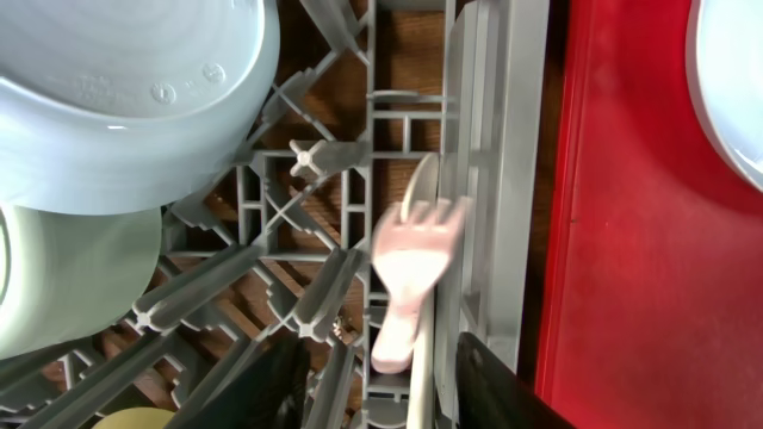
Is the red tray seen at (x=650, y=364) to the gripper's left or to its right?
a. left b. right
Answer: b
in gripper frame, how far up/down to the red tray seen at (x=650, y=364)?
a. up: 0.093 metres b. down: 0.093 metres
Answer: b
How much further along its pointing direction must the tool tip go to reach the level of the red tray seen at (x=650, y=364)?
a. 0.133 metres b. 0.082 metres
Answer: b
